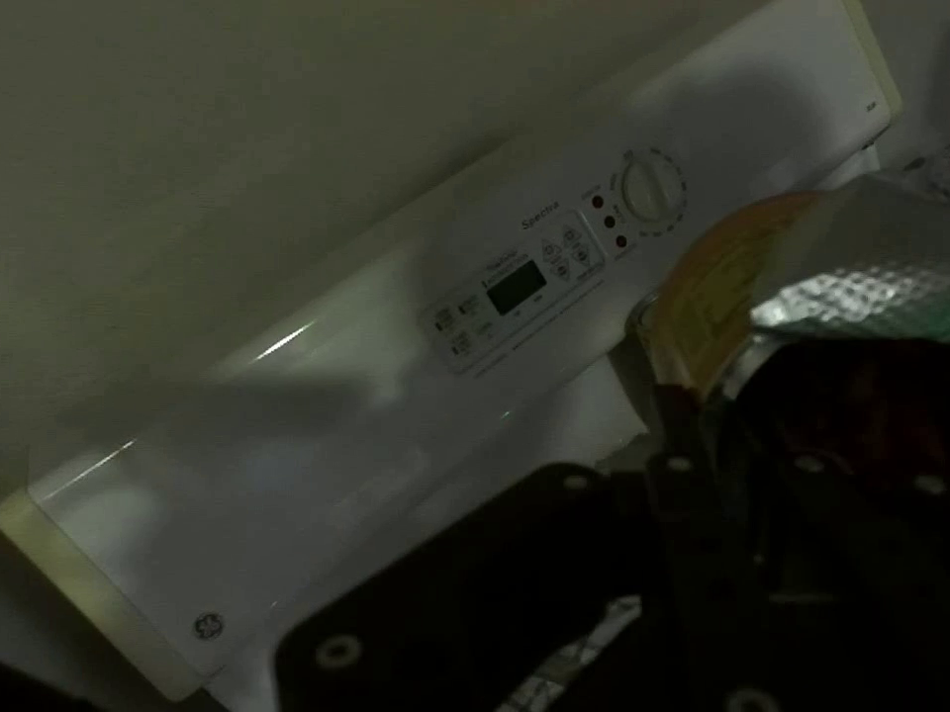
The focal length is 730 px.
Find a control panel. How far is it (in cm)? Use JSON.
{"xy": [514, 287], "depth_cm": 52.8}
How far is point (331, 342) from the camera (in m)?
0.476
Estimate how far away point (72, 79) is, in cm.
52.1
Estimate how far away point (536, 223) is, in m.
0.534
